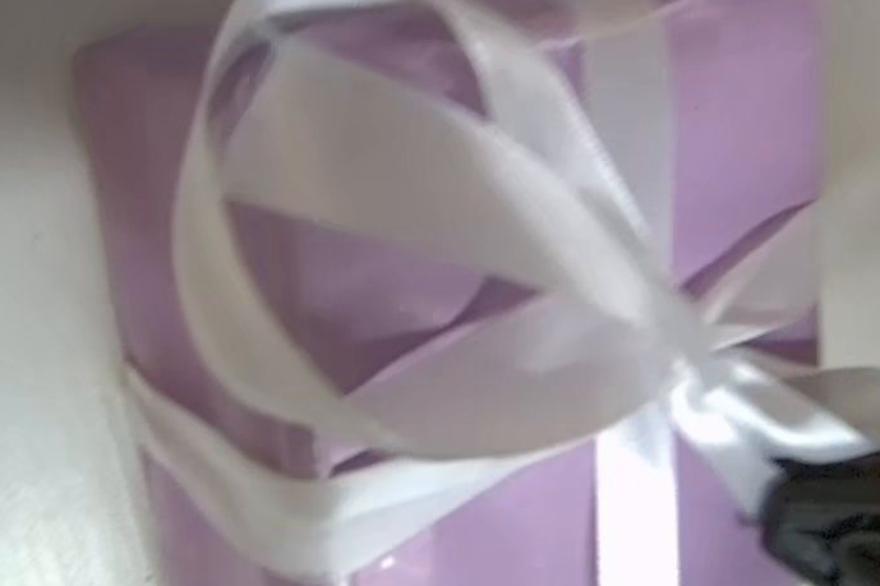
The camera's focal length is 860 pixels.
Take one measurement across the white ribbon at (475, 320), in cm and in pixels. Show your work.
True size ≈ 9.8 cm
Edge pixels: (249, 556), (671, 117)
Size in pixels = √((671 - 249)² + (556 - 117)²) = 609 px
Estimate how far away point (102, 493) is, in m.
0.18
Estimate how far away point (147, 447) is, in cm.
16.9
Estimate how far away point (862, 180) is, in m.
0.34
